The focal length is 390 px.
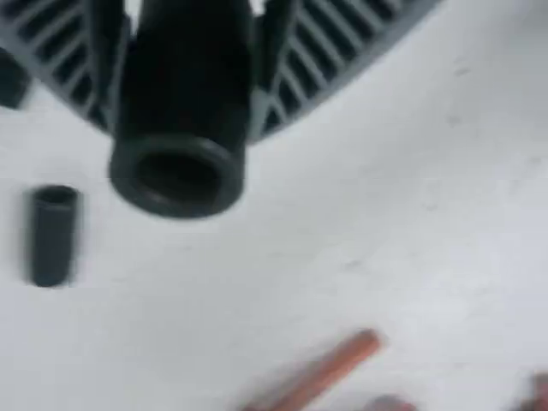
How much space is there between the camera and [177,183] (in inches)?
4.02

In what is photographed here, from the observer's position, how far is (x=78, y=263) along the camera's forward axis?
0.322 m

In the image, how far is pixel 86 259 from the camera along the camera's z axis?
1.055ft

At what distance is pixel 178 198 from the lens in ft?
0.336

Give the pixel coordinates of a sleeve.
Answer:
[178,163]
